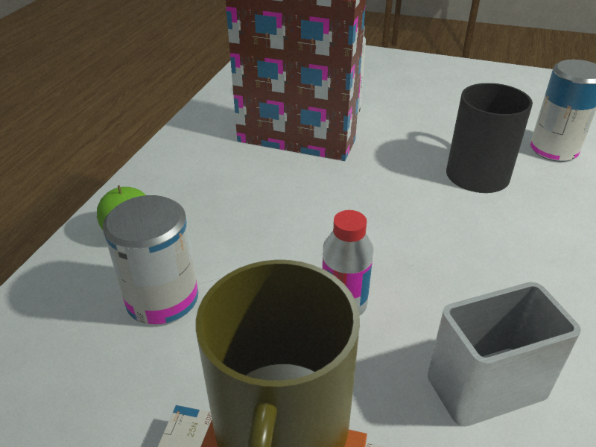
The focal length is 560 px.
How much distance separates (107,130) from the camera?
2404mm

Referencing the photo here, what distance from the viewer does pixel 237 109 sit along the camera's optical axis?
78.2cm

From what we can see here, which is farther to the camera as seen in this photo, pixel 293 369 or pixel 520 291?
pixel 520 291

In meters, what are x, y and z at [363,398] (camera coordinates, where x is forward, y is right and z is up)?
(0.493, 0.057, -0.153)

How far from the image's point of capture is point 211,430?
1.036ft

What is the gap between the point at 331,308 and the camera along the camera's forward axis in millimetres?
294

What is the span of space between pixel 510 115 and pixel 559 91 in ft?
0.40

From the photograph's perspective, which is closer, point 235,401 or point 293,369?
point 235,401

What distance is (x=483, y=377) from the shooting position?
16.85 inches

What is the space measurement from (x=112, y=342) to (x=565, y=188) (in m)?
0.58

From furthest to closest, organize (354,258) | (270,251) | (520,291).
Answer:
(270,251) → (354,258) → (520,291)

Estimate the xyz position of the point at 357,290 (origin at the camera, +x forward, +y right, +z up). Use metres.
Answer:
(0.537, 0.056, -0.063)

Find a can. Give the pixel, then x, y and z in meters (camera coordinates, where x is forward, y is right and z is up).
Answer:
(152, 258), at (0.497, -0.128, -0.031)

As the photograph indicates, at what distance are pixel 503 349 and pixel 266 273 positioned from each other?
327mm

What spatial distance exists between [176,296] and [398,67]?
2.148 ft

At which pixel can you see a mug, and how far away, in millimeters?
(487,136), 671 millimeters

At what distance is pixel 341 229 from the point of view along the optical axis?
1.644 feet

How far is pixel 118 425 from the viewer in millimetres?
474

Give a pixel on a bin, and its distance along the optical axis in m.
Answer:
(495, 333), 0.505 m

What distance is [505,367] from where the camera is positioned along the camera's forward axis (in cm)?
42.9
